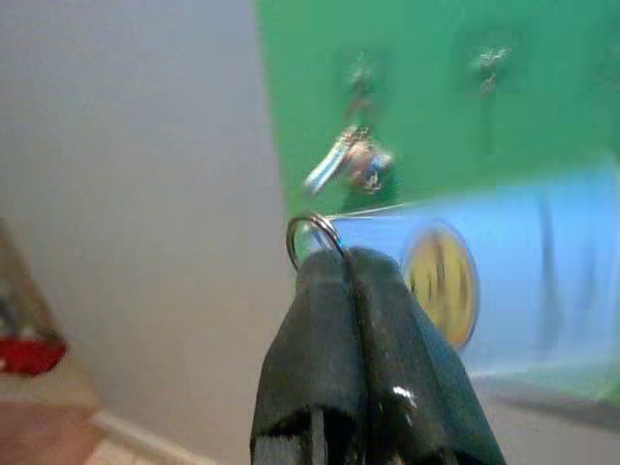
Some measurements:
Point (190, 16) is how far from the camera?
14.5 inches
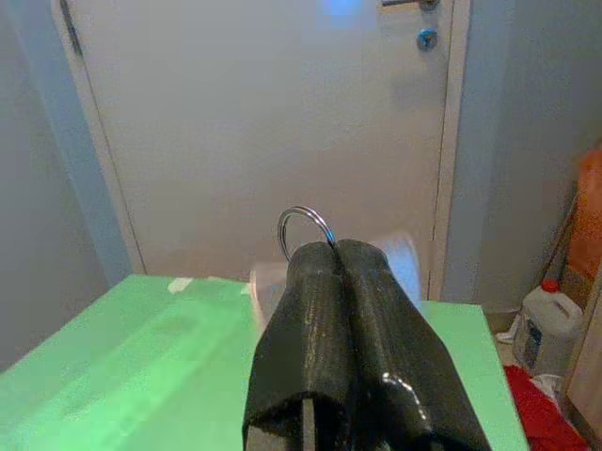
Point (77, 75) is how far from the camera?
36.4 inches
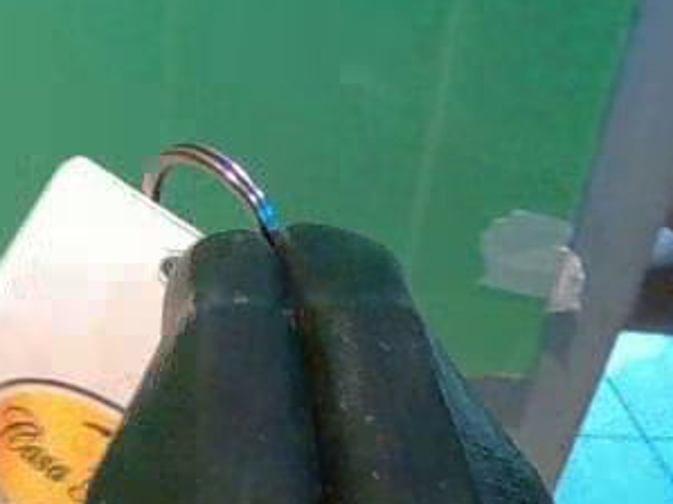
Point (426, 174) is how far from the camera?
17.2 inches
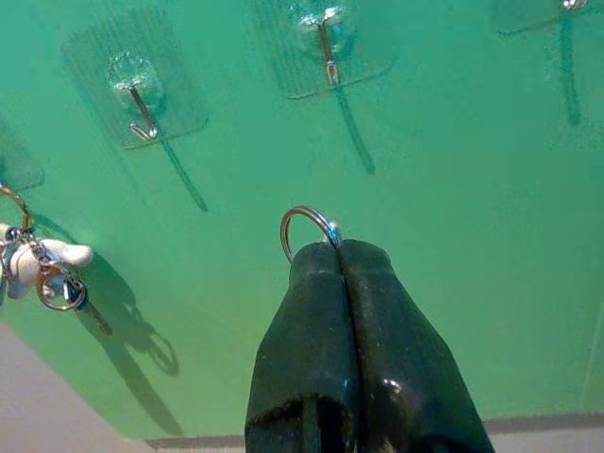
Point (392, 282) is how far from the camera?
3.0 inches
